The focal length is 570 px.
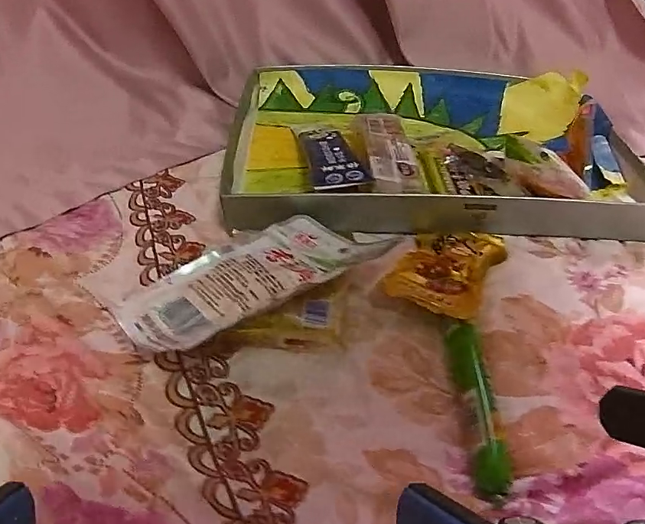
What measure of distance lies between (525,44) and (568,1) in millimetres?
83

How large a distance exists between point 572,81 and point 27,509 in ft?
2.046

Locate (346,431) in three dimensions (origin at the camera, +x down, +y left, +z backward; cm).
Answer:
(8.4, -1.4, -27.7)

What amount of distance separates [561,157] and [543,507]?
305mm

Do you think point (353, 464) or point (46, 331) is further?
point (46, 331)

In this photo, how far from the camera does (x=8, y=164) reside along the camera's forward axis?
1.529 ft

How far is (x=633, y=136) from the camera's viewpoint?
1.786ft

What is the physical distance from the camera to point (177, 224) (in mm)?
412

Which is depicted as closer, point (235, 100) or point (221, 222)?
point (221, 222)

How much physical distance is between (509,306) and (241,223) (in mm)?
193

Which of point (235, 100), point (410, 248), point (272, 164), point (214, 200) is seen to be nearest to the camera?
point (410, 248)

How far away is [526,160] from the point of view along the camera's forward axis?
16.59 inches

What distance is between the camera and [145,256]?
38.3 centimetres

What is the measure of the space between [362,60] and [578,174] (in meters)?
0.292

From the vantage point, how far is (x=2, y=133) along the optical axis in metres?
0.471

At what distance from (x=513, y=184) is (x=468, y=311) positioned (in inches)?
5.51

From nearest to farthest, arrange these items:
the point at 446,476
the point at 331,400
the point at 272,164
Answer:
the point at 446,476 → the point at 331,400 → the point at 272,164

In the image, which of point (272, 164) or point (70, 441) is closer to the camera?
point (70, 441)

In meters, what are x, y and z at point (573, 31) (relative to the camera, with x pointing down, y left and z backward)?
(-0.282, -0.309, -0.598)

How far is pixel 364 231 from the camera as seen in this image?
0.403 metres

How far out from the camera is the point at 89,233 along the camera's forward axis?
1.319 feet

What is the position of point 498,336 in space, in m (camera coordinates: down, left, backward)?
(0.042, -0.107, -0.329)

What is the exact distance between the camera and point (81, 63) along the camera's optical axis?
0.515 meters
